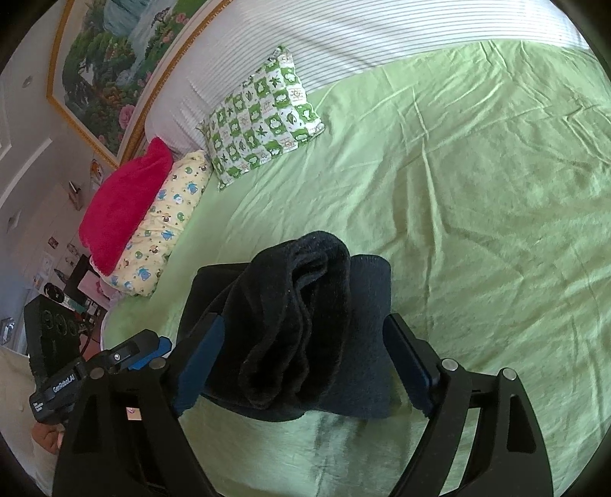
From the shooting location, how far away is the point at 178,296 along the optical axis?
1.361 ft

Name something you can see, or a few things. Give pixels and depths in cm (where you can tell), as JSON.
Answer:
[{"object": "red pillow", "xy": [126, 203], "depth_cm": 52.3}, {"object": "pants", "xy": [306, 325]}]

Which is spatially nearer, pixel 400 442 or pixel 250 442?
pixel 400 442

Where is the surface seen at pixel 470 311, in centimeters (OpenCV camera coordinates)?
(10.8, 3.9, 12.1)

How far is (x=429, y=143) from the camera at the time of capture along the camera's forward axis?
0.238m

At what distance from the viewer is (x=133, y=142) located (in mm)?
913

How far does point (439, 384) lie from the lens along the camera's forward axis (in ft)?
0.208

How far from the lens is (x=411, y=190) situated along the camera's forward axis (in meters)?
0.224

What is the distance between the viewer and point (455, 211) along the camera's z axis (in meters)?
0.169

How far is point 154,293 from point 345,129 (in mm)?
586

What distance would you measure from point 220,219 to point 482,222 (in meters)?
0.468

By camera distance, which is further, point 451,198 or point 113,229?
point 113,229

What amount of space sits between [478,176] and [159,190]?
0.750 m

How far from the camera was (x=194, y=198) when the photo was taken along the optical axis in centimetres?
63.9

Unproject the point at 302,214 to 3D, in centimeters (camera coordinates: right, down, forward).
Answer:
(-0.2, -5.2, 32.2)

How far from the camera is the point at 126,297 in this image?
563 millimetres

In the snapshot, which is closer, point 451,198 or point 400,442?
point 400,442

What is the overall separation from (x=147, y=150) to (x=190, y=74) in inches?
12.18
